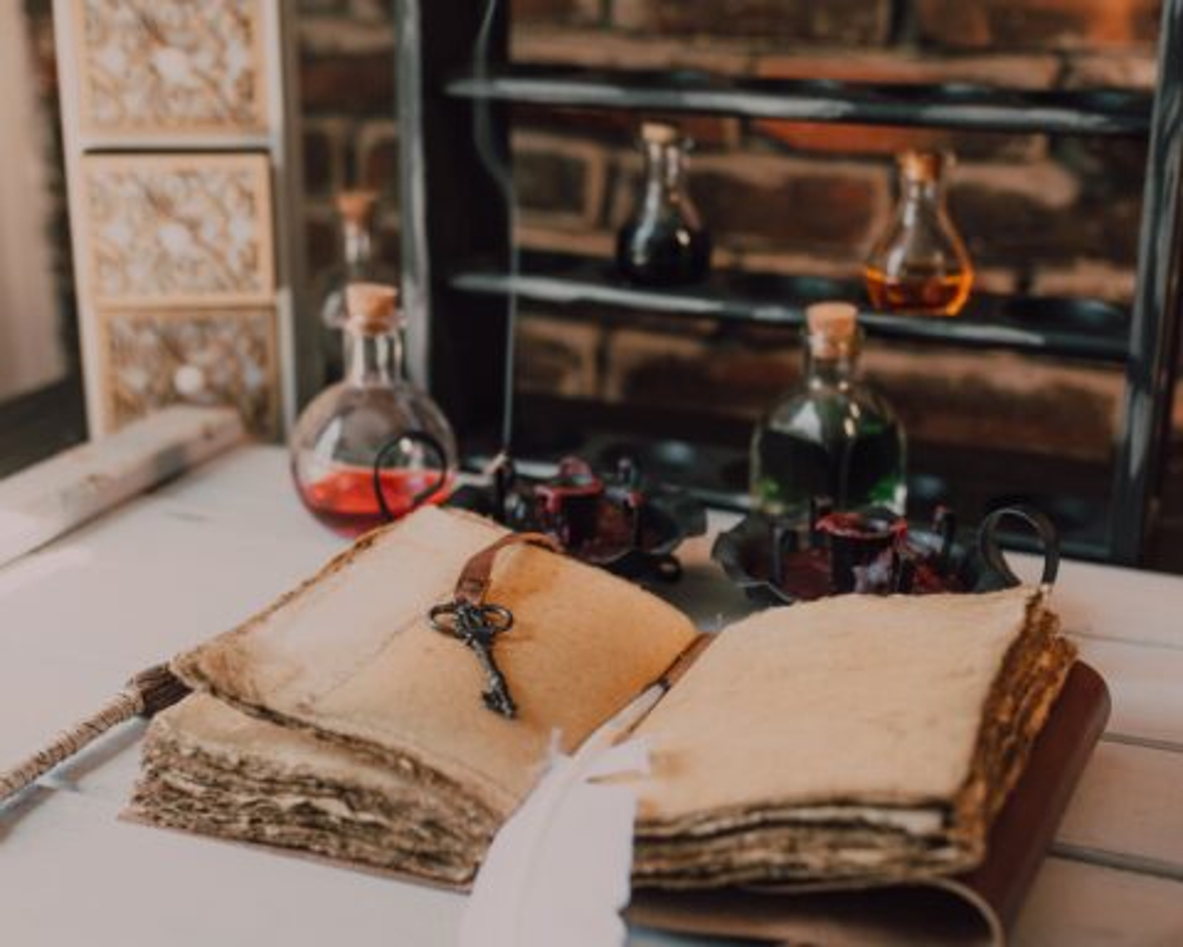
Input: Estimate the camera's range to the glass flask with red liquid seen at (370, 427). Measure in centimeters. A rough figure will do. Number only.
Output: 126
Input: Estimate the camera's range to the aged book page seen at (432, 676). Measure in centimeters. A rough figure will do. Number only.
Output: 101
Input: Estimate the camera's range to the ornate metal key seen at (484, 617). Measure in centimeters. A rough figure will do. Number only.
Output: 105
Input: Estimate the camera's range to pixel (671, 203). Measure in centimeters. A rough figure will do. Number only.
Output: 133
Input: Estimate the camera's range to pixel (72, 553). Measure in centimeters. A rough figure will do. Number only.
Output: 125
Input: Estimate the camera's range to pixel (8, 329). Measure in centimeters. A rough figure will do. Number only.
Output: 156
